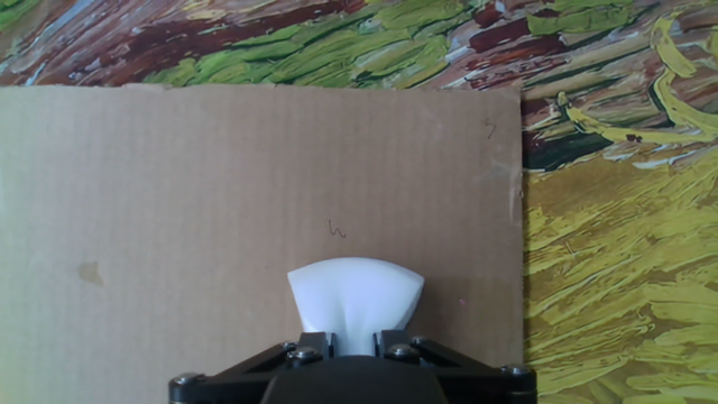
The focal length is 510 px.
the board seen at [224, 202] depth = 28cm
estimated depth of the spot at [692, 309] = 28cm
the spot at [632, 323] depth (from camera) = 28cm
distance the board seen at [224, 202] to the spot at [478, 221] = 14cm
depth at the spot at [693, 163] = 29cm
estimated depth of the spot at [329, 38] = 29cm
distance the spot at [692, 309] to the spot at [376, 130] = 20cm
